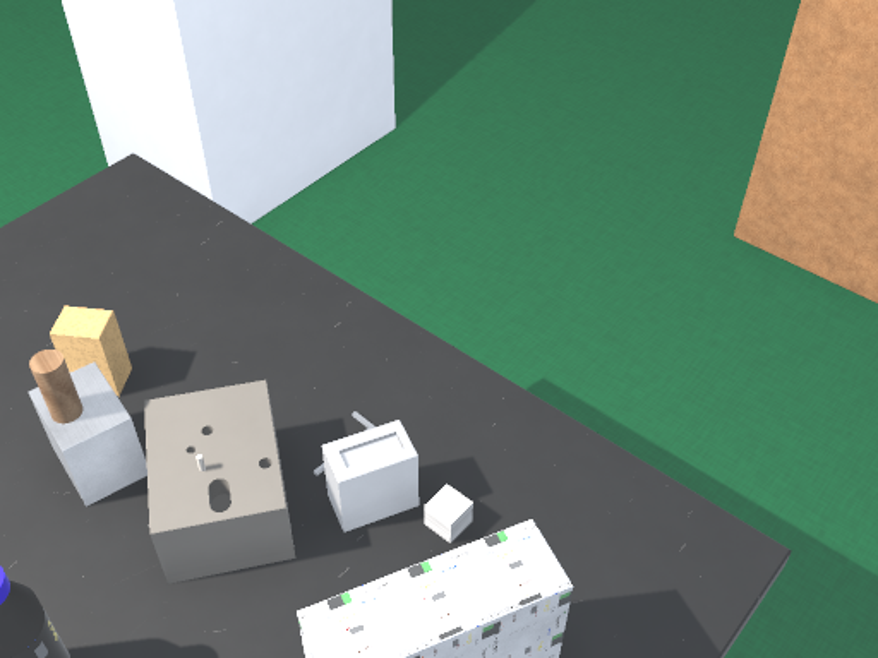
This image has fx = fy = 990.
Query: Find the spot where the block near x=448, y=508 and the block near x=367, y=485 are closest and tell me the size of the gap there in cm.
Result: approx. 1.6 centimeters
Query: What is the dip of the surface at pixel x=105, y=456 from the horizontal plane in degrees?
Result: approx. 90 degrees
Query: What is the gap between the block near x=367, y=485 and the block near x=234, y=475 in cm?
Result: approx. 3.5 centimeters
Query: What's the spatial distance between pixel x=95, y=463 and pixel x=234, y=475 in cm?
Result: approx. 12.9 centimeters
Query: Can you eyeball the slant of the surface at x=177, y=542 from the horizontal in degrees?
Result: approx. 90 degrees
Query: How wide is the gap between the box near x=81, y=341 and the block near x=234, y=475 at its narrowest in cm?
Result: approx. 8.2 centimeters
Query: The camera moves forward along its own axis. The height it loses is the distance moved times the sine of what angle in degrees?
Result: approx. 46 degrees
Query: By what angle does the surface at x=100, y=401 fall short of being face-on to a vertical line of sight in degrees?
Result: approx. 0 degrees
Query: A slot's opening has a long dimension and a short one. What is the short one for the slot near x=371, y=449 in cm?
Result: approx. 1.8 centimeters
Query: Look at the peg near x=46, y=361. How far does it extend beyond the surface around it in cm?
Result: approx. 6.1 centimeters
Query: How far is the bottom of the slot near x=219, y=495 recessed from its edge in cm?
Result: approx. 2.1 centimeters
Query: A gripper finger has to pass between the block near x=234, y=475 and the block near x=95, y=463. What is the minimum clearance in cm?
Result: approx. 1.0 centimeters
